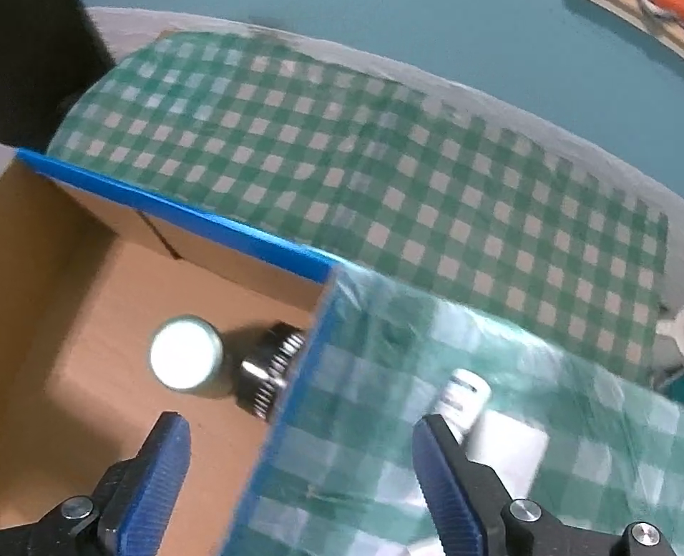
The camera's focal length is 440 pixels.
What's the camera's distance to the spot at pixel (609, 131)?
Answer: I'd say 63.2 cm.
What's the camera's distance to the spot at pixel (193, 305)?
Answer: I'd say 29.7 cm.
What's the camera's distance to the spot at pixel (555, 432)?
Answer: I'd say 27.4 cm.
What's the camera's distance to the spot at pixel (420, 104)?
Answer: I'd say 73.8 cm.
What's the camera's distance to the spot at pixel (552, 81)?
Answer: I'd say 60.9 cm.
What's the camera's distance to the spot at pixel (173, 444)?
Answer: I'd say 10.0 cm.
